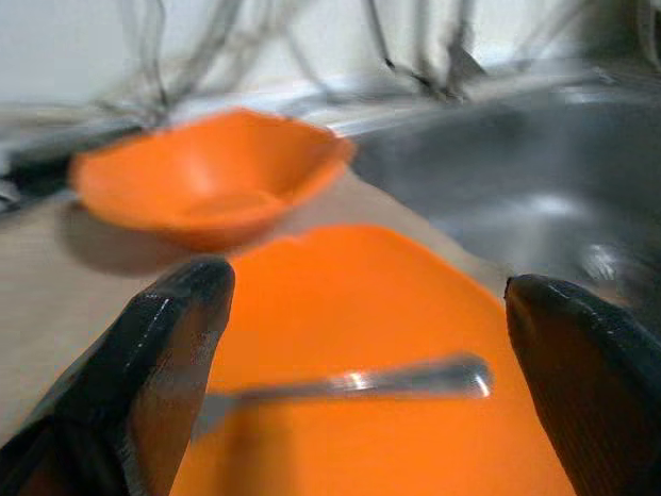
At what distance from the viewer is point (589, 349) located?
69mm

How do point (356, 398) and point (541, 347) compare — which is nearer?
point (541, 347)

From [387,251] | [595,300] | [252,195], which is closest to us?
[595,300]

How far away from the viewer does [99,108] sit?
44.6 centimetres

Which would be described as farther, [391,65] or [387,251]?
[391,65]

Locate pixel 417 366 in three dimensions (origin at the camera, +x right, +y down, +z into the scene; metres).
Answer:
(0.043, 0.059, 0.214)

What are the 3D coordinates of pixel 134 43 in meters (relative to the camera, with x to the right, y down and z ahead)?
(-0.202, -0.211, 0.439)

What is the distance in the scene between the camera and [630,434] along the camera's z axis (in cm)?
6.1

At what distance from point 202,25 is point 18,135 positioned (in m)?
0.220

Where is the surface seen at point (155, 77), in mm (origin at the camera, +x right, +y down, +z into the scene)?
(-186, -182, 456)

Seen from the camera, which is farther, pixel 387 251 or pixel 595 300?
pixel 387 251

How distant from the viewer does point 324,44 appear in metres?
0.524

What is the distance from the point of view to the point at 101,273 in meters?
0.299

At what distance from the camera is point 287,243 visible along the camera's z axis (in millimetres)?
295

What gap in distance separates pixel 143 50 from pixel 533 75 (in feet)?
1.768

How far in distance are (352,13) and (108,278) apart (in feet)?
1.371

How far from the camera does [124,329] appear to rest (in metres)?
0.066

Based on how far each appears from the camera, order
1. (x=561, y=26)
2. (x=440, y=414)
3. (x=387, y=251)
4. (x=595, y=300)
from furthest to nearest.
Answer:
(x=561, y=26)
(x=387, y=251)
(x=440, y=414)
(x=595, y=300)

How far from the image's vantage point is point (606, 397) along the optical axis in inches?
2.57

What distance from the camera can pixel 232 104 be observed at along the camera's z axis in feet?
1.658

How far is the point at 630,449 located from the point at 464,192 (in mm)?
564

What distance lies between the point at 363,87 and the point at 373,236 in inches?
13.36

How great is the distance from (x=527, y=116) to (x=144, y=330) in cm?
61.4
